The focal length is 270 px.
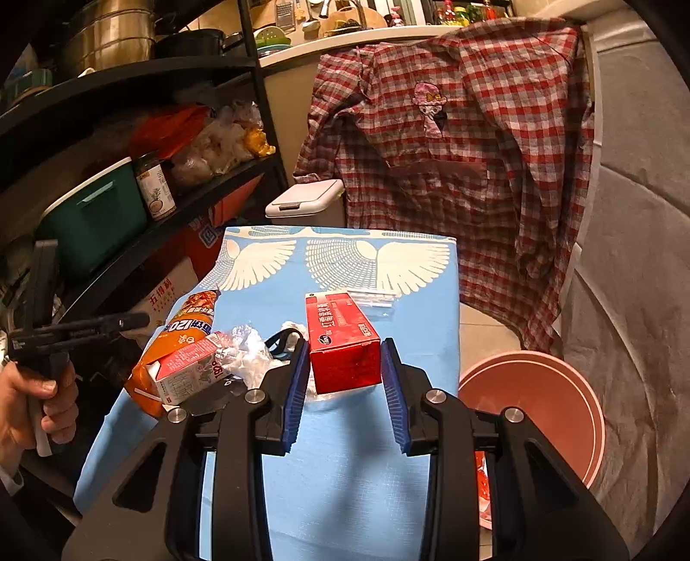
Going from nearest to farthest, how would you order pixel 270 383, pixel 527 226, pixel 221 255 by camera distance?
pixel 270 383, pixel 527 226, pixel 221 255

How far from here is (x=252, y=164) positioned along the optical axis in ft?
2.38

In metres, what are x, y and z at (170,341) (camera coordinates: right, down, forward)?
(-0.265, 0.089, 0.331)

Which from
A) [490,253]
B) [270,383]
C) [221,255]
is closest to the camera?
[270,383]

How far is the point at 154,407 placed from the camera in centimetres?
24.8

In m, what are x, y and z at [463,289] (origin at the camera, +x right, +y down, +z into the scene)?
(0.361, 0.018, 0.749)

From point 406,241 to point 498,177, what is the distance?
0.894 feet

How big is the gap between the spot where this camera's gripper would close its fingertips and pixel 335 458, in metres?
0.15

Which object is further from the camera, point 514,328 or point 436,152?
point 514,328

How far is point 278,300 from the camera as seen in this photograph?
16.46 inches

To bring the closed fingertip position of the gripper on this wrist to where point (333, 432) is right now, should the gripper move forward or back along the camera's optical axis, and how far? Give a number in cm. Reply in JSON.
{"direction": "forward", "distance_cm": 10.1}

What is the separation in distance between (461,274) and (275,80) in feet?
2.84

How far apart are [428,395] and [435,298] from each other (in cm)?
30.3

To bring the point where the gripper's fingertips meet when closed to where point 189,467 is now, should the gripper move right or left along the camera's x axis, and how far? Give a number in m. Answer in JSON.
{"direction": "left", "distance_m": 0.044}

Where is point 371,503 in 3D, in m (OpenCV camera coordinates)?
(0.023, 0.187, 0.167)

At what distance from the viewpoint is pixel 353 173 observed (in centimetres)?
78.5

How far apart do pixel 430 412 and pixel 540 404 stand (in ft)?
1.31

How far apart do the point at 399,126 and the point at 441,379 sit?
64.5 centimetres

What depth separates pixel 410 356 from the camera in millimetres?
288

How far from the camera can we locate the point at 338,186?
784 millimetres

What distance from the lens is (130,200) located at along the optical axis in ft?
1.27

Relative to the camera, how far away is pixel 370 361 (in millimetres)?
121

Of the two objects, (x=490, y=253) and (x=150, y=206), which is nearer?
(x=150, y=206)

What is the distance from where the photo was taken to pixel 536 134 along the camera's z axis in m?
0.32

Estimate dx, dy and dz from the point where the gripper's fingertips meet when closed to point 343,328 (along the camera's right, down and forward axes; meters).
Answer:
(-0.002, -0.014, 0.005)

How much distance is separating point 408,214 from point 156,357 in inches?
30.04

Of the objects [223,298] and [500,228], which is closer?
[223,298]
